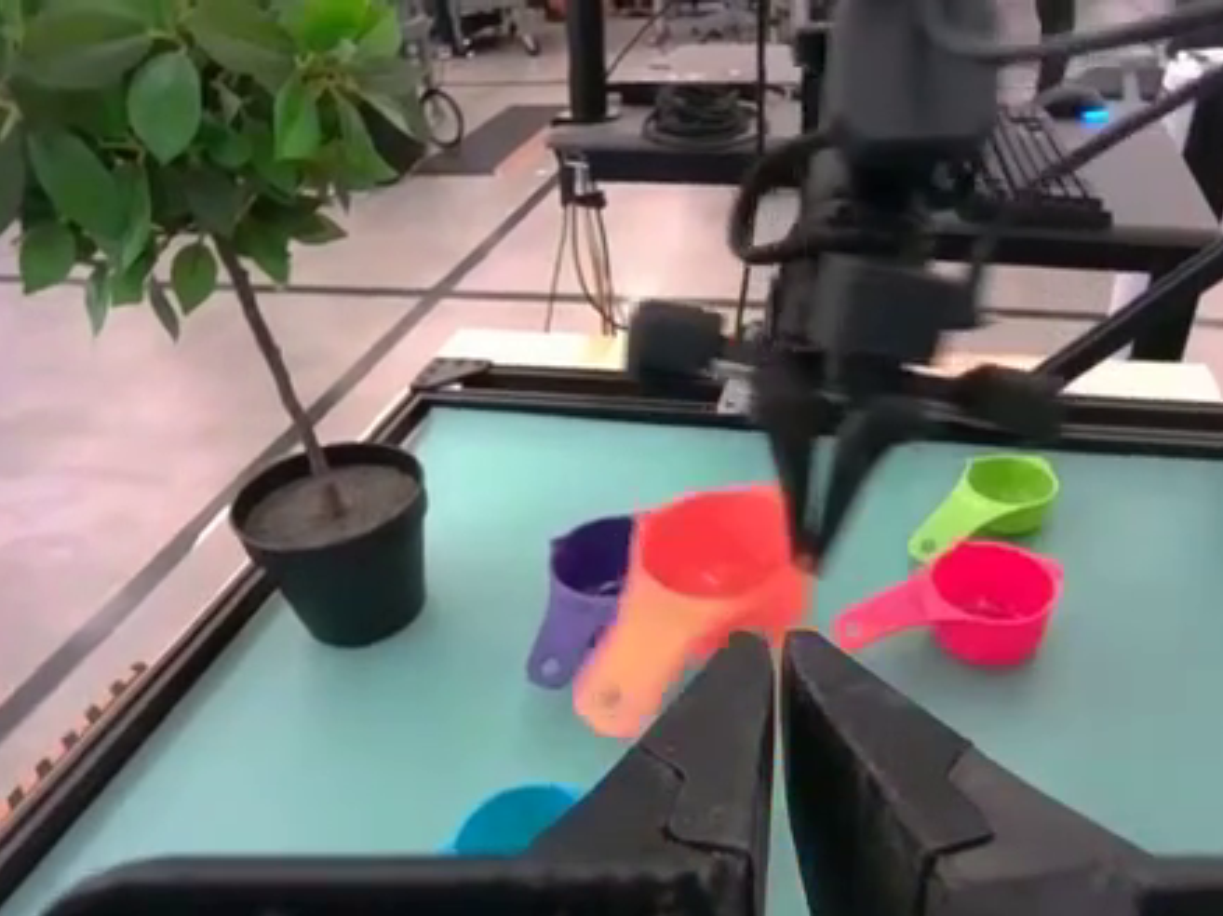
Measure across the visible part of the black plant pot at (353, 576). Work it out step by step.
Actual size ≈ 10.4 cm
Edge pixels: (244, 545), (423, 545)
Apparent size = 423 − 244 = 179 px
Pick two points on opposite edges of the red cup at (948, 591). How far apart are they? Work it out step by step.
Actual size ≈ 6.8 cm
Edge pixels: (942, 647), (955, 544)
Apparent size = √((955 − 942)² + (647 − 544)²) = 104 px
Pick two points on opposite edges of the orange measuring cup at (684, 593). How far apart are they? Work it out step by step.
Actual size ≈ 10.6 cm
Edge pixels: (591, 656), (786, 526)
Apparent size = √((786 − 591)² + (656 − 526)²) = 234 px
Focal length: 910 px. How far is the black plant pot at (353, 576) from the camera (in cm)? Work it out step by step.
Distance from the camera = focal length × actual size ÷ apparent size = 910 × 10.4 ÷ 179 = 52.9 cm
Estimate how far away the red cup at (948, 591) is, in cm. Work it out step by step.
Distance from the camera = focal length × actual size ÷ apparent size = 910 × 6.8 ÷ 104 = 59.5 cm
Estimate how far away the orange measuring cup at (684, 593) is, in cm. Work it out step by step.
Distance from the camera = focal length × actual size ÷ apparent size = 910 × 10.6 ÷ 234 = 41.2 cm
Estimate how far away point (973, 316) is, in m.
0.323
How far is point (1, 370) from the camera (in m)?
2.981
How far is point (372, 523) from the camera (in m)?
0.544
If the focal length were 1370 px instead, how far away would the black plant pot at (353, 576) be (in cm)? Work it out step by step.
Distance from the camera = focal length × actual size ÷ apparent size = 1370 × 10.4 ÷ 179 = 79.6 cm
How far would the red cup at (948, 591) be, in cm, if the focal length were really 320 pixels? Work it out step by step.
Distance from the camera = focal length × actual size ÷ apparent size = 320 × 6.8 ÷ 104 = 20.9 cm
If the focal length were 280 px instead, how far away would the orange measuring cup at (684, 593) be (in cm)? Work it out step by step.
Distance from the camera = focal length × actual size ÷ apparent size = 280 × 10.6 ÷ 234 = 12.7 cm
